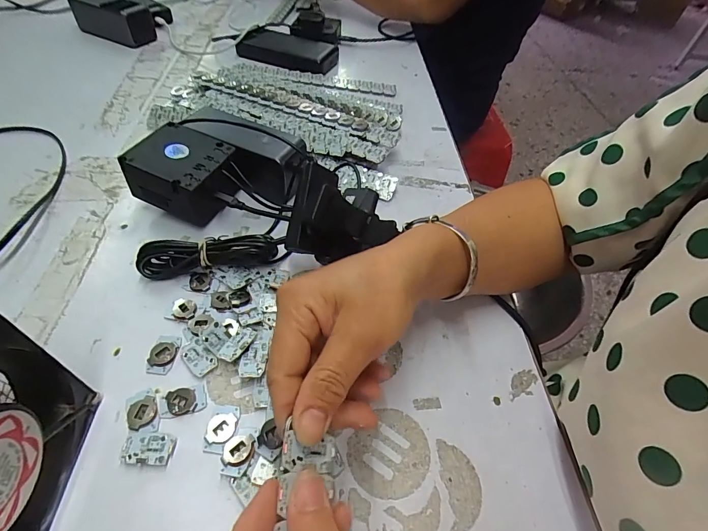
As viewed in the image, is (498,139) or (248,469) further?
(498,139)

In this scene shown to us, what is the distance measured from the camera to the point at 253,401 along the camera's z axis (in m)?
0.260

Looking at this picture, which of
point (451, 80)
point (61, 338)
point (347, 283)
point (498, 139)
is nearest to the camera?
point (347, 283)

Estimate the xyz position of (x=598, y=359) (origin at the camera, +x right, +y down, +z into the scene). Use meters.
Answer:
(0.142, 0.055, 0.216)

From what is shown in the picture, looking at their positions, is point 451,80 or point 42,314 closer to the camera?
point 42,314

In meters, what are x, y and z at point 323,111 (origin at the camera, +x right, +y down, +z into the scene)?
(-0.038, -0.191, 0.460)

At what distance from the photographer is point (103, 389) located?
259 mm

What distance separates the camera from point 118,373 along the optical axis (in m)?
0.267

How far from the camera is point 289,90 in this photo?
504 millimetres

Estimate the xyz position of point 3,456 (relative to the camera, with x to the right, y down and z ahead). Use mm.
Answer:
(-168, 91, 178)

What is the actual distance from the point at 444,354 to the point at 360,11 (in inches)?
30.03

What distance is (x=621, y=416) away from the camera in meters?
0.184

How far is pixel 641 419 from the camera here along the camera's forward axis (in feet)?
0.581

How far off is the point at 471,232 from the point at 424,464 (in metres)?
0.163

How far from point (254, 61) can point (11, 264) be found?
0.447 m

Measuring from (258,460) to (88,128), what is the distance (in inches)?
17.84

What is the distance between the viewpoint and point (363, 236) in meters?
0.291

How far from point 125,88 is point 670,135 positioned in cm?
62.3

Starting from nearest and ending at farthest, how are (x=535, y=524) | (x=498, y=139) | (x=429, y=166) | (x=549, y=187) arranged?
(x=535, y=524) < (x=549, y=187) < (x=429, y=166) < (x=498, y=139)

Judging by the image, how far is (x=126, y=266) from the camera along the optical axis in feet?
1.075

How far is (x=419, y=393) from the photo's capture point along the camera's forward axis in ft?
0.895

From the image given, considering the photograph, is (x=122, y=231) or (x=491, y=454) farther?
(x=122, y=231)

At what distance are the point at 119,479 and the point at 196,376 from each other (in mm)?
71
